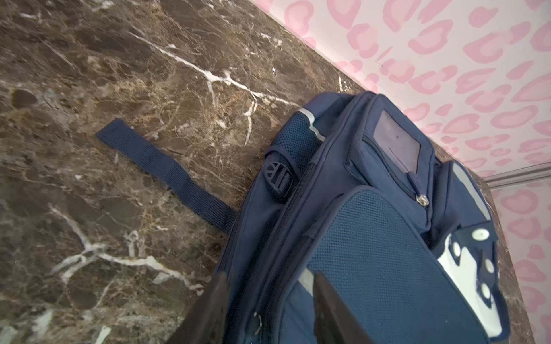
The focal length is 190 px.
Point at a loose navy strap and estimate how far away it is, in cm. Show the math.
Pixel: (167, 173)
Endpoints: (162, 182), (177, 163)
Size in pixels = √((177 - 162)² + (182 - 163)²) = 24 px
True size ≈ 2.4 cm
Distance from the camera = focal length · true size / size in pixels = 190 · 2.4 / 24 = 19.0 cm
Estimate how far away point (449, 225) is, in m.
0.232
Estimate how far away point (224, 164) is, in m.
0.235
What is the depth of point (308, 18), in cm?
39.1
